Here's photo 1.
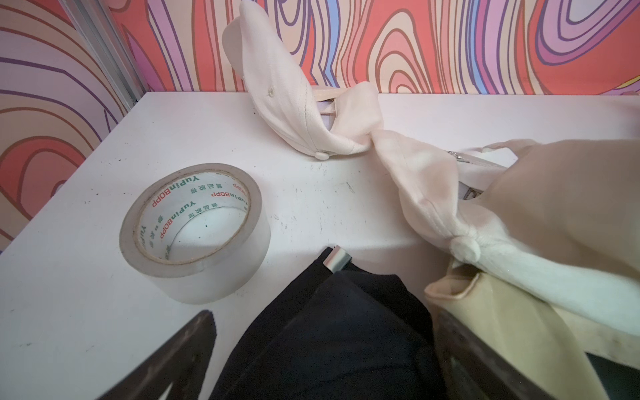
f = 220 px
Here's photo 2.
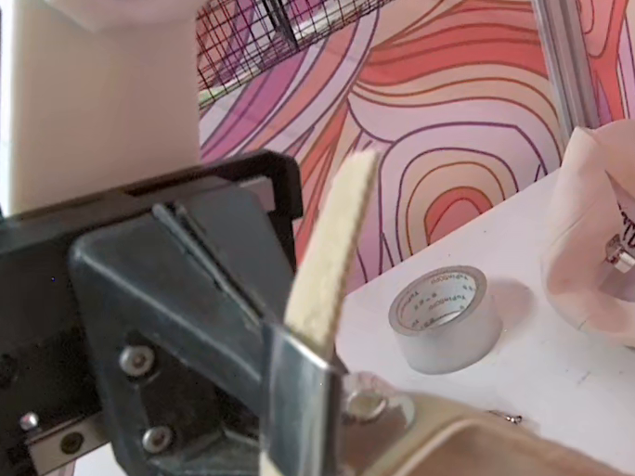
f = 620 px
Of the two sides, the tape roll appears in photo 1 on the left.
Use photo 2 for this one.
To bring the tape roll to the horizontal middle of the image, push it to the left.
